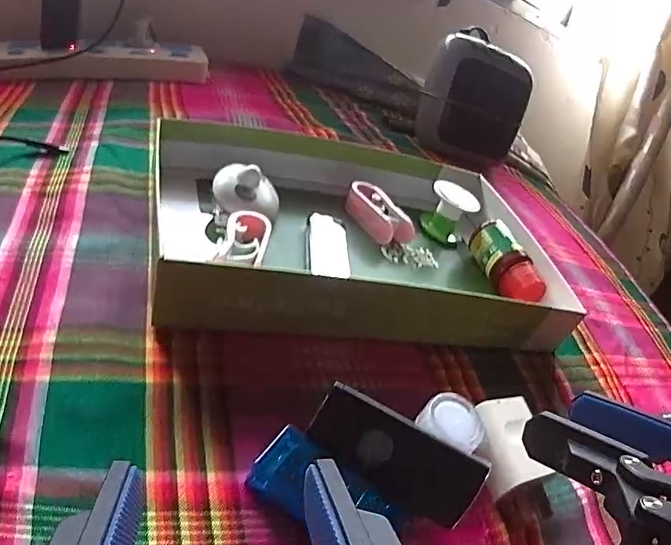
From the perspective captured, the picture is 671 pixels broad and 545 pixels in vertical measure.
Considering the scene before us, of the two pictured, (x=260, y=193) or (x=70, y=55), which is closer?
(x=260, y=193)

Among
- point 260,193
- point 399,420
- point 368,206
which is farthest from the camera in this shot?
point 368,206

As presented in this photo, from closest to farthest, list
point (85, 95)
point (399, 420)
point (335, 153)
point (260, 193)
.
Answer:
point (399, 420) → point (260, 193) → point (335, 153) → point (85, 95)

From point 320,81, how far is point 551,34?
0.405 metres

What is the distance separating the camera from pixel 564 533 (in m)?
0.178

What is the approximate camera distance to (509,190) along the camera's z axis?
0.503 meters

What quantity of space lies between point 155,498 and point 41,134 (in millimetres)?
280

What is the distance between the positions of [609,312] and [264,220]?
1.001ft

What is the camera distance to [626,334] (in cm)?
35.1

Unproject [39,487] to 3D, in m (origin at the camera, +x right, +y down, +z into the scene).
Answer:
(-0.090, 0.066, 0.119)

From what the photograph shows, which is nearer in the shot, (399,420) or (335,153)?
(399,420)

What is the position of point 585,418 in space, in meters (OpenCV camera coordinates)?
(0.119, 0.060, 0.194)

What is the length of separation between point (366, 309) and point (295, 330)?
0.105 feet

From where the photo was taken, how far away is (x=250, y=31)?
539mm

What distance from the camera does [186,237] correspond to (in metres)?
0.237

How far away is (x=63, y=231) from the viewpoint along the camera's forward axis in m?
0.216

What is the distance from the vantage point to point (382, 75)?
1.873ft

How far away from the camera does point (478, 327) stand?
9.50 inches

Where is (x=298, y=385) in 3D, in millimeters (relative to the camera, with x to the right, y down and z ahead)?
(-15, 45, 191)

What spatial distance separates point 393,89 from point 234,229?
429 millimetres

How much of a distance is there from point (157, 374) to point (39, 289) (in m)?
0.071

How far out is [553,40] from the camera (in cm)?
66.1

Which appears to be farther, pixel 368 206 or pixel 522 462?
pixel 368 206
